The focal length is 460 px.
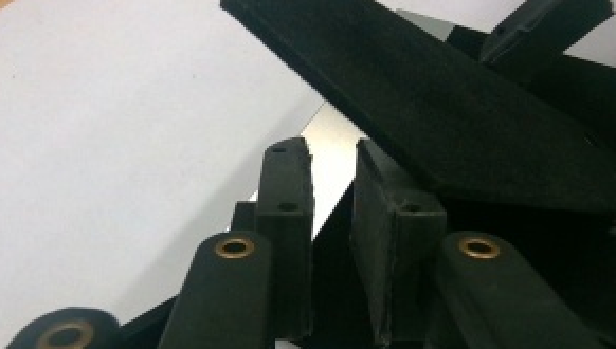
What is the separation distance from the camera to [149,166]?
0.604 feet

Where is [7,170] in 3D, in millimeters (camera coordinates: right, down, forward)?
(-125, -2, 189)

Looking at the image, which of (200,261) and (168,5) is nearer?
(200,261)

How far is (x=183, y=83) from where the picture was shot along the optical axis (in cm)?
21.3

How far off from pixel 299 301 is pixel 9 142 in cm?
17.7

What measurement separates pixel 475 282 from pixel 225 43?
0.192m

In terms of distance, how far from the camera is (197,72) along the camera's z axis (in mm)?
217

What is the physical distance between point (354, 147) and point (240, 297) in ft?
0.393

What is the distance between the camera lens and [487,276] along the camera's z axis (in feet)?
0.225

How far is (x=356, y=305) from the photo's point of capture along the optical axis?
0.134m

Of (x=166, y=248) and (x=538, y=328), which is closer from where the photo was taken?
(x=538, y=328)

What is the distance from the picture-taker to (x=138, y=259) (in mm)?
158

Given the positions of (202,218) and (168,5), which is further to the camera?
(168,5)

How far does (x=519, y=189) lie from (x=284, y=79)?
0.443 ft

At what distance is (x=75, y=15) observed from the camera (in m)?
0.255

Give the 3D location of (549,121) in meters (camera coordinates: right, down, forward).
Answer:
(0.070, -0.015, 0.135)

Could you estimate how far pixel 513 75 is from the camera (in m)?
0.161

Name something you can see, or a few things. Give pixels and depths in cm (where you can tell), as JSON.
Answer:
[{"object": "metal plate", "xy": [331, 157], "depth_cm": 17.6}, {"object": "black sheet", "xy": [585, 263], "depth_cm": 13.2}, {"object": "black strip", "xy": [426, 94]}]
